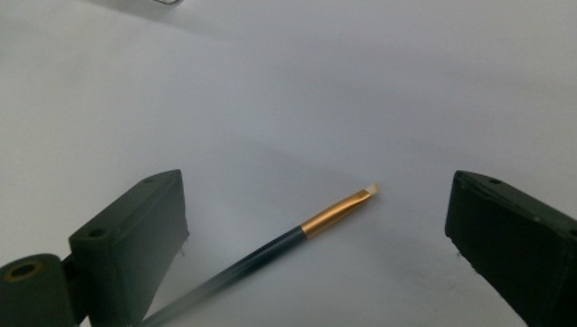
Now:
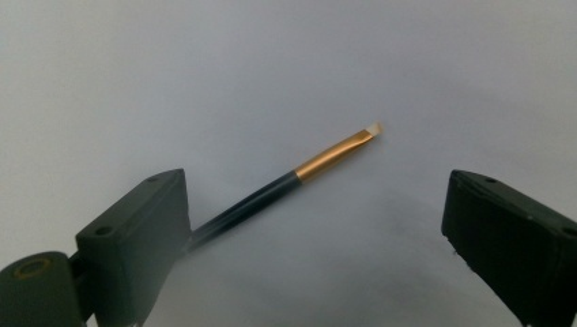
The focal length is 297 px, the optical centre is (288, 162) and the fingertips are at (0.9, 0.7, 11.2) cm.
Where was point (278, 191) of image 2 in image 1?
[284, 245]
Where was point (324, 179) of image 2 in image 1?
[328, 234]
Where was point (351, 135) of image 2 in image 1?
[351, 195]
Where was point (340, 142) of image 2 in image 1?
[342, 200]
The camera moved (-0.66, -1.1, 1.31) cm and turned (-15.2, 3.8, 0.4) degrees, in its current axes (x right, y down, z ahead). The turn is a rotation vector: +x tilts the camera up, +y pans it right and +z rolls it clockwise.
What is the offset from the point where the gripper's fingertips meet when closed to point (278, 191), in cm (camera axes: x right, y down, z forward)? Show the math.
Same point in image 1: (284, 245)
Lens distortion: small
Corrected for the turn = (284, 245) rotated by (15.2, -3.8, -0.4) degrees = (265, 164)
Disparity in y = 164 − 191 = -27 px
Pixels from centre = 164 − 162 = 2 px
Depth = (focal length × move down − pixels from centre × move ahead) / disparity = (297 × (-1.1) − 2 × 1.31) / (-27) = (-326.7 − 2.62) / (-27) = -329.32 / (-27) = 12.2 cm
Right of the camera = (x − centre x) × depth / focal length = (278 − 288) × 12.2 / 297 = -0.4 cm
Down from the camera = (y − centre y) × depth / focal length = (191 − 162) × 12.2 / 297 = 1.2 cm
From the fingertips = (right, down, depth) − fingertips = (-0.4, 1.2, 12.2) − (0.9, 0.7, 11.2) = (-1.3, 0.5, 1.0) cm
Would the fingertips close on that exact spot? maybe
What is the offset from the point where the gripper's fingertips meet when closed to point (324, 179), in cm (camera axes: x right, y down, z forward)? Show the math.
Same point in image 1: (328, 234)
Lens distortion: small
Corrected for the turn = (328, 234) rotated by (15.2, -3.8, -0.4) degrees = (307, 153)
Disparity in y = 153 − 179 = -26 px
Pixels from centre = 153 − 162 = -9 px
Depth = (focal length × move down − pixels from centre × move ahead) / disparity = (297 × (-1.1) − (-9) × 1.31) / (-26) = (-326.7 − (-11.79)) / (-26) = -314.91 / (-26) = 12.1 cm
Right of the camera = (x − centre x) × depth / focal length = (324 − 288) × 12.1 / 297 = 1.5 cm
Down from the camera = (y − centre y) × depth / focal length = (179 − 162) × 12.1 / 297 = 0.7 cm
From the fingertips = (right, down, depth) − fingertips = (1.5, 0.7, 12.1) − (0.9, 0.7, 11.2) = (0.6, 0.0, 0.9) cm
Would the fingertips close on that exact spot? maybe
